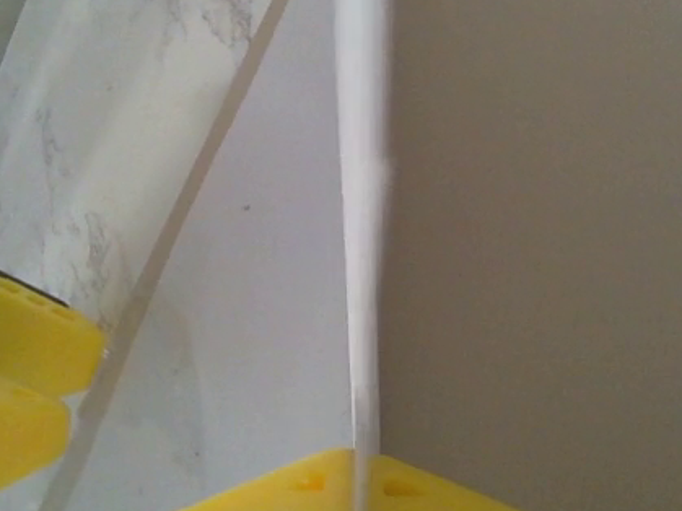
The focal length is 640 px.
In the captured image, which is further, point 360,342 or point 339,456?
point 360,342

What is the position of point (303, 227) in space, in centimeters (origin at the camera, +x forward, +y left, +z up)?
(18.3, 1.1, 0.8)

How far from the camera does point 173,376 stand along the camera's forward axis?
0.22 meters

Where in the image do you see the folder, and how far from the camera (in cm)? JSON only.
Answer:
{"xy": [629, 170], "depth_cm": 11.6}

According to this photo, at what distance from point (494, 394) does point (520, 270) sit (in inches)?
0.99

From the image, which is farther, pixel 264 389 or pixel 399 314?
pixel 264 389

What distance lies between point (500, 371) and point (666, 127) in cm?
5.5

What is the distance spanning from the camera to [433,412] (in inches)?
5.35

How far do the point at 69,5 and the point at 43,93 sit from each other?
0.192 ft

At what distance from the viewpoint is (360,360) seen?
0.15 m

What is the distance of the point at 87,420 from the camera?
25.6cm

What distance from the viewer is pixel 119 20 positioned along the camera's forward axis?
1.085ft

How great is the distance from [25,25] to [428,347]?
46.2cm

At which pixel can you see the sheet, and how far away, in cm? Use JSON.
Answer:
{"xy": [360, 170], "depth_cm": 17.0}

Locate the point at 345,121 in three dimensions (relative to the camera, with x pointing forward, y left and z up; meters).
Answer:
(0.178, -0.001, 0.038)

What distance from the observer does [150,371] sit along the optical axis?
0.23 meters

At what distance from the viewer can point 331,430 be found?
0.516ft

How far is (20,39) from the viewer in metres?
0.47

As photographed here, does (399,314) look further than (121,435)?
No
